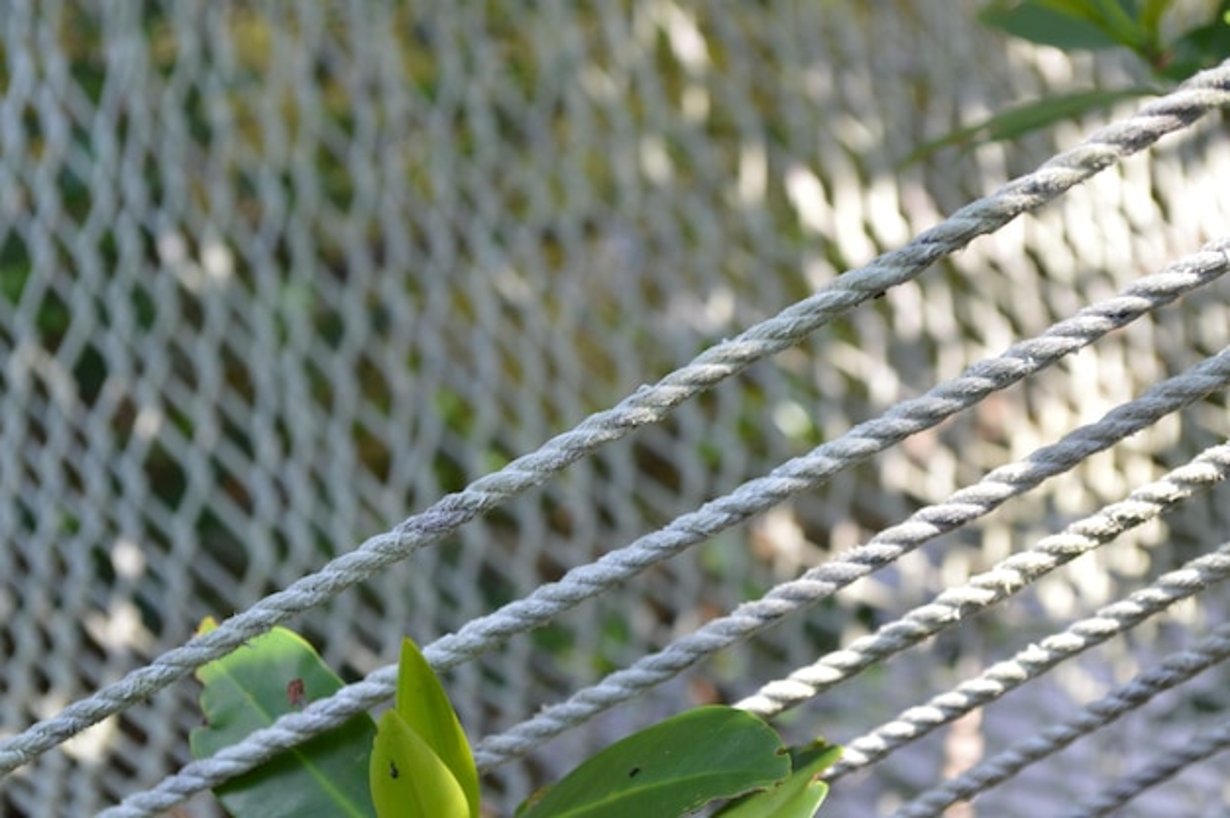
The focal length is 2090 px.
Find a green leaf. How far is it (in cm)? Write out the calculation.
Location: (1028, 118)
Edge pixels: (900, 162), (1158, 89)
Size in pixels = sqrt((1158 - 900)^2 + (162 - 89)^2) = 268 px
True size ≈ 10.8 cm
Depth = focal length * true size / size in pixels = 2090 * 10.8 / 268 = 84.2 cm
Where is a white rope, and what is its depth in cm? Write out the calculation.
Location: (639, 408)
Edge pixels: (0, 761), (1229, 83)
Size in pixels = sqrt((1229 - 0)^2 + (761 - 83)^2) = 1404 px
True size ≈ 46.3 cm
Depth = focal length * true size / size in pixels = 2090 * 46.3 / 1404 = 68.9 cm
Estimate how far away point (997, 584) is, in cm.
71.4
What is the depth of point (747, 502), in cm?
69.3
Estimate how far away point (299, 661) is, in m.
0.753
